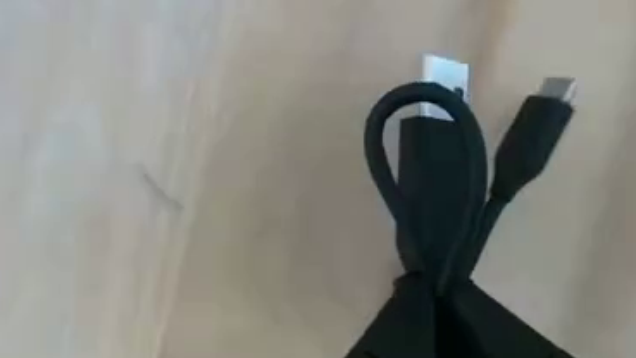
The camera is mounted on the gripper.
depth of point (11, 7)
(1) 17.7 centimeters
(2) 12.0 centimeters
2
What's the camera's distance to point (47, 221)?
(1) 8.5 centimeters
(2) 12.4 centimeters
2
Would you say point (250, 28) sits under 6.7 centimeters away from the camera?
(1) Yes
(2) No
2
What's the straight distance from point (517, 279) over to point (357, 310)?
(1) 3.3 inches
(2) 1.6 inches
2
